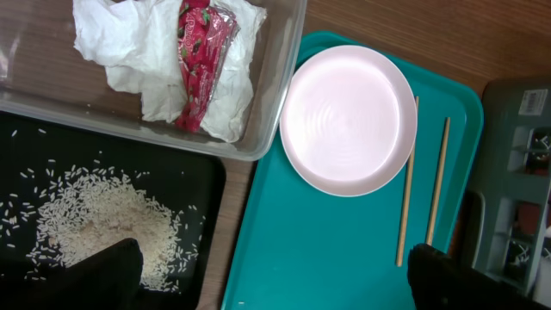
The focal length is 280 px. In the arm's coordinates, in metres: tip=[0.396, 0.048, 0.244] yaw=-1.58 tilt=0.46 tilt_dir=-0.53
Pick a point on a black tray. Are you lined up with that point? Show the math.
Black tray: at (71, 145)
Going straight down, the gripper lands at: (225, 172)
Gap right in the image ≈ -0.162 m
Gap up in the image ≈ 0.032 m
Image right, in the arm's axes = (cos(yaw), sin(yaw)) = (cos(-1.58), sin(-1.58)) = (-0.009, -1.000)
Image up, in the arm's axes = (-sin(yaw), cos(yaw)) = (1.000, -0.009)
Move = gap right * image right + gap up * image up = -0.162 * (-0.009, -1.000) + 0.032 * (1.000, -0.009) = (0.033, 0.162) m
New position = tip + move = (0.396, 0.048) + (0.033, 0.162) = (0.429, 0.210) m
Distance to move = sqrt(0.033^2 + 0.162^2) = 0.165 m
Lined up (within 0.02 m)? 0.165 >= 0.02, so no
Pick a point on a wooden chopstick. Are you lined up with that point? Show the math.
Wooden chopstick: at (446, 124)
Going straight down, the gripper lands at: (225, 172)
Gap right in the image ≈ 0.313 m
Gap up in the image ≈ 0.064 m
Image right, in the arm's axes = (cos(yaw), sin(yaw)) = (cos(-1.58), sin(-1.58)) = (-0.009, -1.000)
Image up, in the arm's axes = (-sin(yaw), cos(yaw)) = (1.000, -0.009)
Move = gap right * image right + gap up * image up = 0.313 * (-0.009, -1.000) + 0.064 * (1.000, -0.009) = (0.061, -0.314) m
New position = tip + move = (0.396, 0.048) + (0.061, -0.314) = (0.457, -0.266) m
Distance to move = sqrt(0.061^2 + (-0.314)^2) = 0.320 m
Lined up (within 0.02 m)? 0.320 >= 0.02, so no
